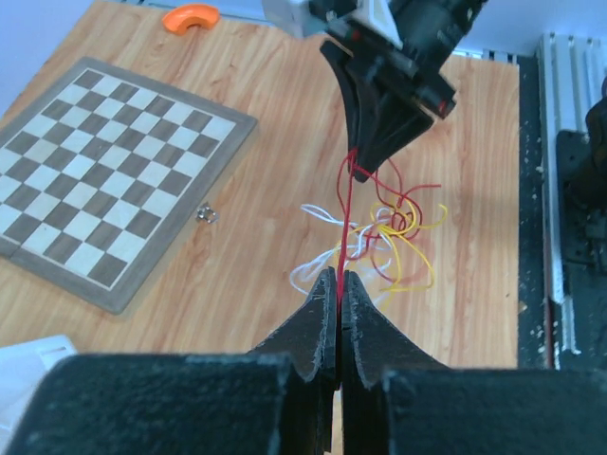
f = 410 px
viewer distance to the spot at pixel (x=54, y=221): 48.7 cm
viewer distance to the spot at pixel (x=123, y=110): 56.4 cm
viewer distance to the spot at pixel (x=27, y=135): 55.2 cm
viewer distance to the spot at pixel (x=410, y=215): 49.1 cm
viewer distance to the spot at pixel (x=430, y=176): 51.6 cm
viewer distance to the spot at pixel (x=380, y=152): 33.2 cm
